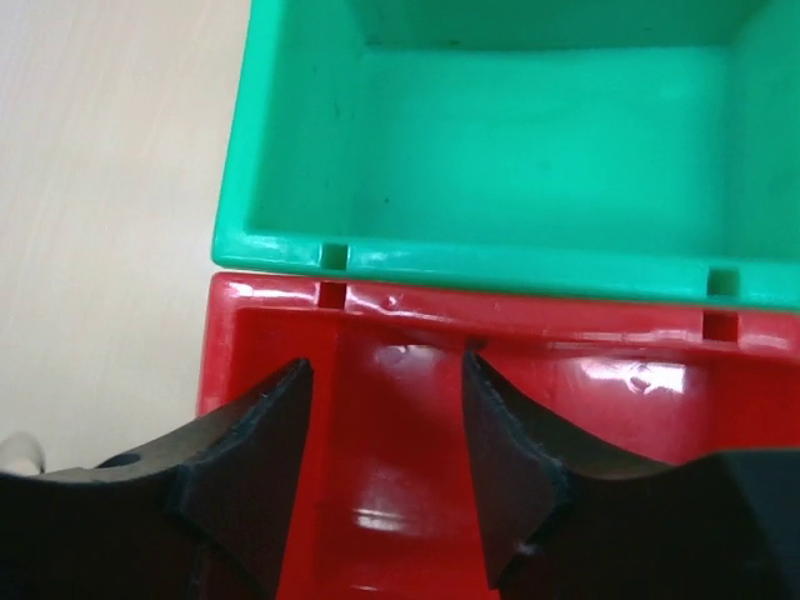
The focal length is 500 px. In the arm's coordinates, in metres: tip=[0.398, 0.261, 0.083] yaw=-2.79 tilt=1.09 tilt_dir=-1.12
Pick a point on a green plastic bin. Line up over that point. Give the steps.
Green plastic bin: at (601, 149)
Spot straight below the gripper: (407, 374)
Error right in the image ≈ 0.077 m
Error up in the image ≈ 0.088 m
Image right, in the arm's axes = (cos(yaw), sin(yaw)) = (cos(-2.79), sin(-2.79)) = (-0.939, -0.344)
Image up, in the arm's axes = (-sin(yaw), cos(yaw)) = (0.344, -0.939)
Move = error right · image right + error up · image up = 0.077 · (-0.939, -0.344) + 0.088 · (0.344, -0.939) = (-0.042, -0.109) m
New position = tip + move = (0.398, 0.261) + (-0.042, -0.109) = (0.356, 0.152) m
Length of the move = √((-0.042)² + (-0.109)²) = 0.117 m
Lined up before moving (within 0.02 m)? 0.117 ≥ 0.02, so no
